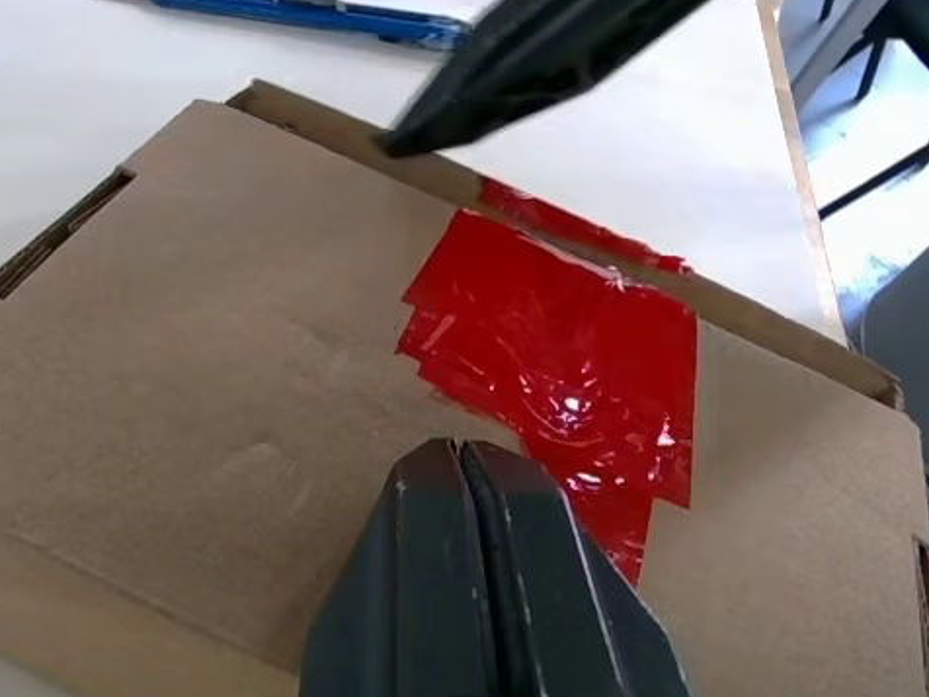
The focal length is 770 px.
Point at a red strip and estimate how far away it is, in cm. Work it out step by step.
Position in the image: (576, 354)
Edges: (445, 237), (690, 475)
Size in pixels = sqrt((690 - 445)^2 + (475 - 237)^2) = 342 px
Actual size ≈ 5.8 cm
Depth = focal length * actual size / size in pixels = 770 * 5.8 / 342 = 13.1 cm
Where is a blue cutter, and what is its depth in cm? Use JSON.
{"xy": [303, 10], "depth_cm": 27.9}
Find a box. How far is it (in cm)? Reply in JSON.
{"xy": [118, 471], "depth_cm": 9.0}
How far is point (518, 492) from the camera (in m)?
0.077
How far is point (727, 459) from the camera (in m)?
0.121
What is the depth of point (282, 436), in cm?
10.0
